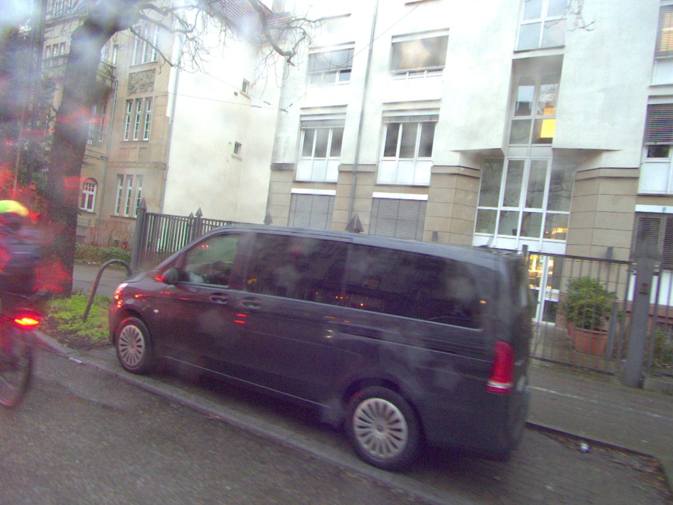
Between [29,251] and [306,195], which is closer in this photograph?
[29,251]

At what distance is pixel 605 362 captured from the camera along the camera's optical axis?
8139 millimetres

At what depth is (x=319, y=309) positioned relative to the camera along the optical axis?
12.0 ft

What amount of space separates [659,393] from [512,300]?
17.1 feet

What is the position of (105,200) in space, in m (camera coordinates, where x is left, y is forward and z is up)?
(12.99, 23.88, 2.77)

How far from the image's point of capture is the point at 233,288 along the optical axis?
4.17 m

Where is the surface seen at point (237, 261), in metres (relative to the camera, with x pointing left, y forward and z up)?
(1.01, 4.29, -0.10)

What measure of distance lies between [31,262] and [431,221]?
1239 centimetres

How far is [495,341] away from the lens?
2970 mm

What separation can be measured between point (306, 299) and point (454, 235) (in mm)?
11180

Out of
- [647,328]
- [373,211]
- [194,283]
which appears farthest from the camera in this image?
[373,211]

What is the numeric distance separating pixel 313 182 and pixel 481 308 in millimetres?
14281

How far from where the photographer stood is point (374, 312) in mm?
3456

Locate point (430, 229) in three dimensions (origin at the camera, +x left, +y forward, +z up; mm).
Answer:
(-3295, 14384, 748)

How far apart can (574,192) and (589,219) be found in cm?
338

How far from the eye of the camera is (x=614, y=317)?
326 inches

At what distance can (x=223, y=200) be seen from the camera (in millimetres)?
25741

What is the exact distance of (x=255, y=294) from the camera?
4033mm

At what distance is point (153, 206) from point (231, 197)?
552cm

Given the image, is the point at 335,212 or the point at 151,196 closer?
the point at 335,212

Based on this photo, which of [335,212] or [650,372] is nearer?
[650,372]

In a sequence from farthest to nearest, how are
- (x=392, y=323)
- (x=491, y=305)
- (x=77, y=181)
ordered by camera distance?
1. (x=77, y=181)
2. (x=392, y=323)
3. (x=491, y=305)

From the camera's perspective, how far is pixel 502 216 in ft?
49.4
